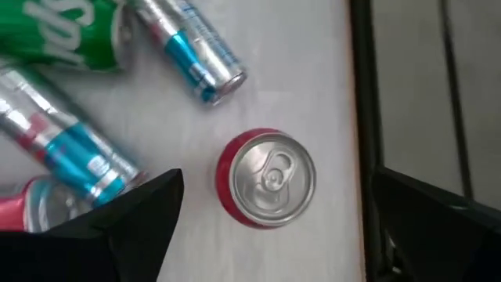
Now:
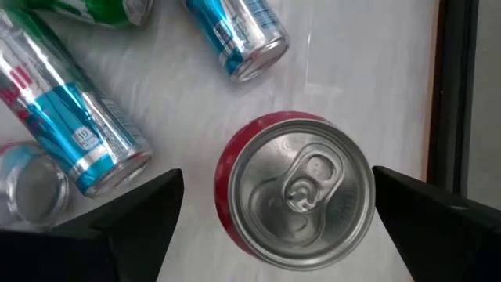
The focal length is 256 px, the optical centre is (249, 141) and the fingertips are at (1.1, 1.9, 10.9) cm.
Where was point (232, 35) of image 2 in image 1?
[204, 74]
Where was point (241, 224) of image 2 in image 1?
[240, 204]
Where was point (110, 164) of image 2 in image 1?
[120, 186]
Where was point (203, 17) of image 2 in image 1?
[179, 61]
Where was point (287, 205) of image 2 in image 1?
[266, 187]
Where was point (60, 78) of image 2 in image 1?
[69, 121]
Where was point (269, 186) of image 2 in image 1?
[253, 177]
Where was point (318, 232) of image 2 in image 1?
[287, 200]
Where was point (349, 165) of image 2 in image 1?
[299, 157]
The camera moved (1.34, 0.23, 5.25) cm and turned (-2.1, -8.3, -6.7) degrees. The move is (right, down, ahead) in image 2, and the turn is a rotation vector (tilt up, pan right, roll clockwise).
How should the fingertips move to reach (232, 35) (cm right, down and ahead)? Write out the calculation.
Same point in image 1: (204, 74)
Lens distortion: small
With the camera's turn undone = (204, 74) rotated by (2.1, 8.3, 6.7) degrees = (250, 62)
Shift in y = 62 - 35 = 27 px
Pixels from centre = 62 - 141 = -79 px
Depth = (focal length * move down - pixels from centre * move ahead) / shift = (256 * 0.23 - (-79) * 5.25) / 27 = (58.88 - (-414.75)) / 27 = 473.63 / 27 = 17.5 cm
Right of the camera = (x - centre x) * depth / focal length = (232 - 249) * 17.5 / 256 = -1.2 cm
Down from the camera = (y - centre y) * depth / focal length = (35 - 141) * 17.5 / 256 = -7.2 cm
From the fingertips = (right, down, depth) - fingertips = (-1.2, -7.2, 17.5) - (1.1, 1.9, 10.9) = (-2.3, -9.1, 6.6) cm
If I closed now, would that point be between the fingertips? no
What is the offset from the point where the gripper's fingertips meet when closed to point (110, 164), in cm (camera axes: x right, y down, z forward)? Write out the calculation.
Same point in image 1: (120, 186)
Lens distortion: small
With the camera's turn undone = (120, 186) rotated by (2.1, 8.3, 6.7) degrees = (161, 162)
Shift in x = 161 - 110 = 51 px
Pixels from centre = 161 - 249 = -88 px
Depth = (focal length * move right - pixels from centre * move ahead) / shift = (256 * 1.34 - (-88) * 5.25) / 51 = (343.04 - (-462)) / 51 = 805.04 / 51 = 15.8 cm
Right of the camera = (x - centre x) * depth / focal length = (110 - 249) * 15.8 / 256 = -8.6 cm
Down from the camera = (y - centre y) * depth / focal length = (164 - 141) * 15.8 / 256 = 1.4 cm
From the fingertips = (right, down, depth) - fingertips = (-8.6, 1.4, 15.8) - (1.1, 1.9, 10.9) = (-9.7, -0.5, 4.9) cm
If I closed now, would that point be between the fingertips? no
